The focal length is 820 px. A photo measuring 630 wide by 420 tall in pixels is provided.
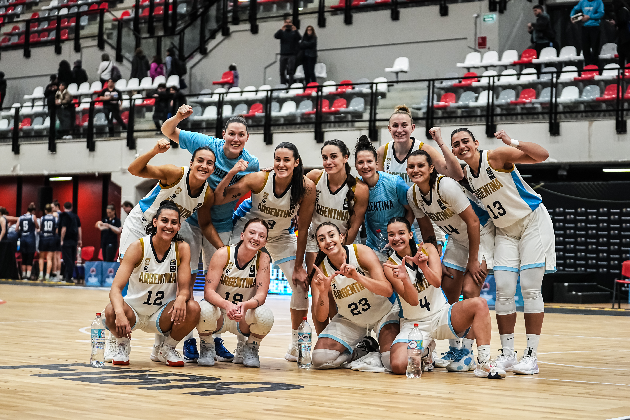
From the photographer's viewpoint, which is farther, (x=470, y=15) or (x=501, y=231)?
(x=470, y=15)

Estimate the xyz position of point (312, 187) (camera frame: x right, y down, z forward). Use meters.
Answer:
(-0.02, -0.18, 6.60)

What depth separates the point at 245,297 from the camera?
653cm

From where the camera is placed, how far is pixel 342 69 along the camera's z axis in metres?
21.0

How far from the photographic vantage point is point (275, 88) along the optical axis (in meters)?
18.3

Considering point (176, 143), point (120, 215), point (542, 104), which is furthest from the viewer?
point (120, 215)

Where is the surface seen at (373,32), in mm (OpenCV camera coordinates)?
(1461, -4422, 20476)

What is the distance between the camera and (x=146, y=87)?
2120 cm

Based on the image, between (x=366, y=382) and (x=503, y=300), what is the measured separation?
132 centimetres

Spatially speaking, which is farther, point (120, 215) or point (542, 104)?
point (120, 215)

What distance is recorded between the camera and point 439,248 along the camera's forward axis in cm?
665

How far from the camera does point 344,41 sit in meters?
20.9

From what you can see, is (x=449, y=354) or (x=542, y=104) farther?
(x=542, y=104)

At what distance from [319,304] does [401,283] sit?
67cm

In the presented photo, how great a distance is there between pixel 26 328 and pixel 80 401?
514cm

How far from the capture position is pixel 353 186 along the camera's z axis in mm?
6498

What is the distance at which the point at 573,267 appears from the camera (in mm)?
15726

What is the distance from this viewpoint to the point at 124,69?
950 inches

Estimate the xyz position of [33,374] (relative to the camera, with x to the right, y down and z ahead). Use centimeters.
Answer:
(-190, 111, 551)

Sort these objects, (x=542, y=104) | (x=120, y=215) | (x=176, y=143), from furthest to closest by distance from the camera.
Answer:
(x=120, y=215) > (x=176, y=143) > (x=542, y=104)

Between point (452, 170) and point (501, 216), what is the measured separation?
1.83 feet

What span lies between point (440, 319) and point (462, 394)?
1176mm

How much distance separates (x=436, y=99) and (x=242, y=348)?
1041 centimetres
